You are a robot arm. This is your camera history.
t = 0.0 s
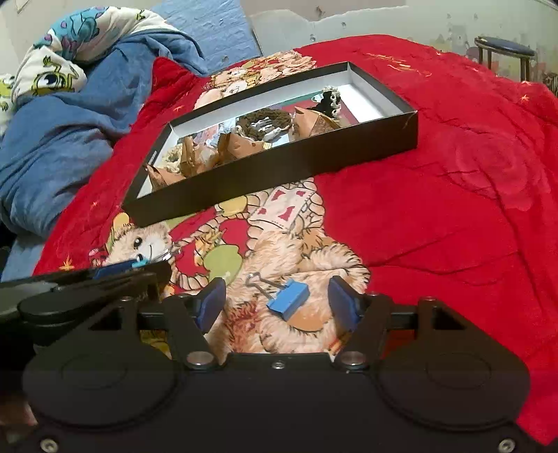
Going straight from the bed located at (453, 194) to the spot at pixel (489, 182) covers four centimetres.
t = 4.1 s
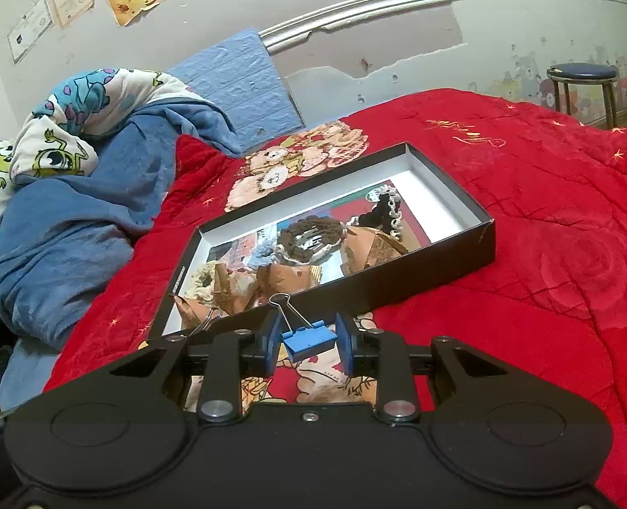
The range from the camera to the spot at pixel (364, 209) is thirty-five centimetres.
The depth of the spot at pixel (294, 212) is forty-one centimetres.
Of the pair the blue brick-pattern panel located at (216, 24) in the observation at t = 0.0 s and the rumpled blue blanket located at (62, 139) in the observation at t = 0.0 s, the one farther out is the blue brick-pattern panel.
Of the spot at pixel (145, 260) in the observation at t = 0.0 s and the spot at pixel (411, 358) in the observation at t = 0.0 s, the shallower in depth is the spot at pixel (411, 358) in the observation at t = 0.0 s.
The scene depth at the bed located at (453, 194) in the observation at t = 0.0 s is seventeen centimetres.
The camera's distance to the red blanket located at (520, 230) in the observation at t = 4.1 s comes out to twenty-three centimetres.
